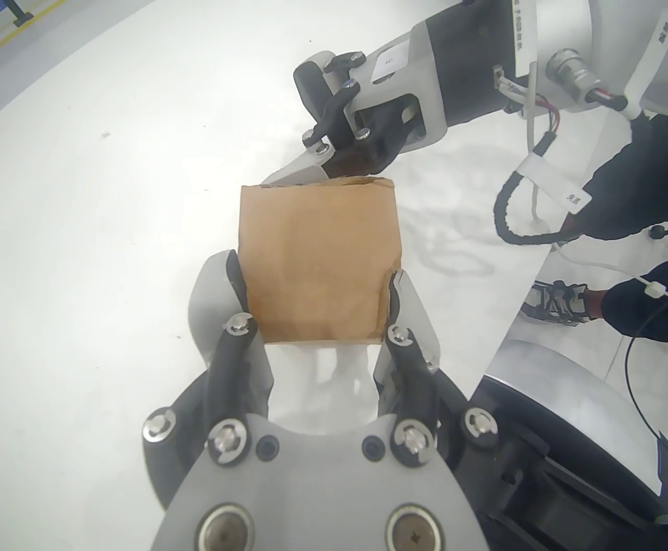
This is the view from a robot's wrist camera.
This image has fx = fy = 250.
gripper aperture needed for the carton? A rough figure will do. 77 mm.
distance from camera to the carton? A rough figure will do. 117 mm.
